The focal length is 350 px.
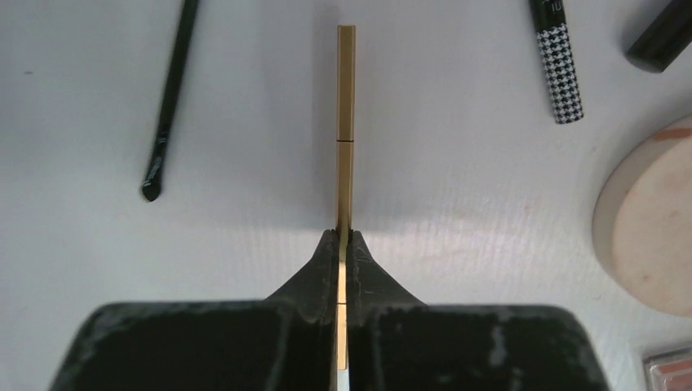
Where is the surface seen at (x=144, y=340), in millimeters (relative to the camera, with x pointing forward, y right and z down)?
(32, -19, 13)

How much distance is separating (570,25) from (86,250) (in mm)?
232

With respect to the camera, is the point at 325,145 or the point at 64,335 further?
the point at 64,335

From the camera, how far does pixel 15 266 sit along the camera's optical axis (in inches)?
7.02

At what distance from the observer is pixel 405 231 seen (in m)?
0.158

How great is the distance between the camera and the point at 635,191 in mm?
133

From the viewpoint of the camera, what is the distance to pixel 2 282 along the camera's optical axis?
0.599 feet

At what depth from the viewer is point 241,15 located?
0.131m

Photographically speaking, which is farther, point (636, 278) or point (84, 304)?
point (84, 304)

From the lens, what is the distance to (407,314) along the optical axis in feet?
0.109

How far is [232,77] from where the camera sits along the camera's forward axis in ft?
0.456

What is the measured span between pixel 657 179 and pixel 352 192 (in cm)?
11.7

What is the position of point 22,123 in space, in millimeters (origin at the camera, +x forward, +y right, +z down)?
(151, -141, -32)

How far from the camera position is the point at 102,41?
0.449 feet

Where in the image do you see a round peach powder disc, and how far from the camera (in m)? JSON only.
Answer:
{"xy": [654, 221], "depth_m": 0.137}

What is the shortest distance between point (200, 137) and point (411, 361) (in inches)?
5.58

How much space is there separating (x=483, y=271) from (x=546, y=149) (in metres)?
0.061

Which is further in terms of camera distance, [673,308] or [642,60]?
[673,308]

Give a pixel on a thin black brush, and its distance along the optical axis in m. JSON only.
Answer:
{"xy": [169, 98], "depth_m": 0.141}
